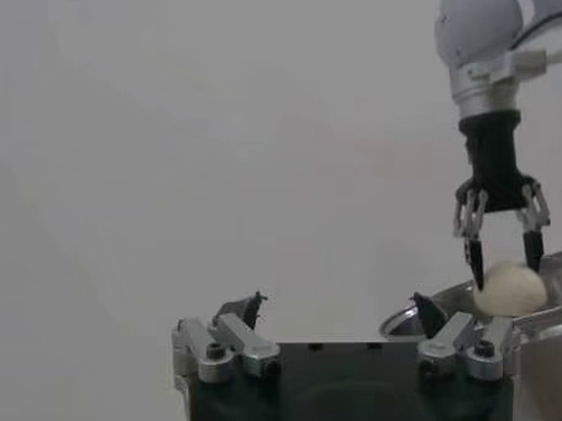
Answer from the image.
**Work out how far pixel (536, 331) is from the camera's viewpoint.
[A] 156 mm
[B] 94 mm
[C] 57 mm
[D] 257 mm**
D

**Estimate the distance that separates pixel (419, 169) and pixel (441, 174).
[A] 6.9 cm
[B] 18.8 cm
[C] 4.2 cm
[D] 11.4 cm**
C

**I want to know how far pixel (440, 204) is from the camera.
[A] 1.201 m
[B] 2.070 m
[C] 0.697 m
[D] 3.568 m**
C

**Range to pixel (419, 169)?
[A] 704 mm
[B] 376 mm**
A

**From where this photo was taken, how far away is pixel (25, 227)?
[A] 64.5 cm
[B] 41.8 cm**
A

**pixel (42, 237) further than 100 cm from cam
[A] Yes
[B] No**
B

